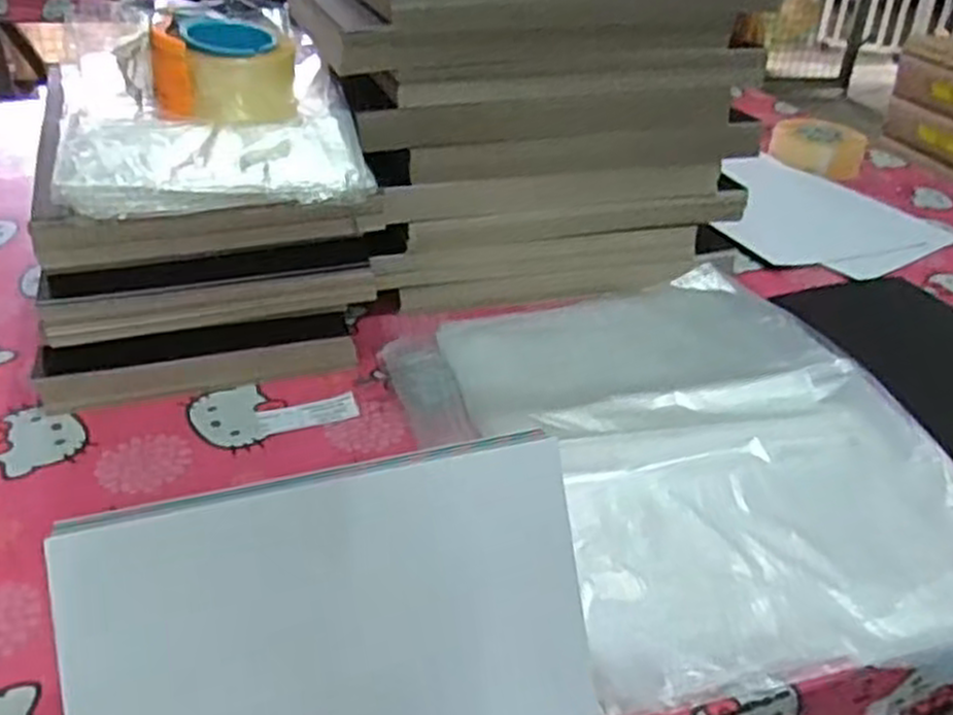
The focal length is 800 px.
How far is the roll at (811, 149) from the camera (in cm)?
125.0
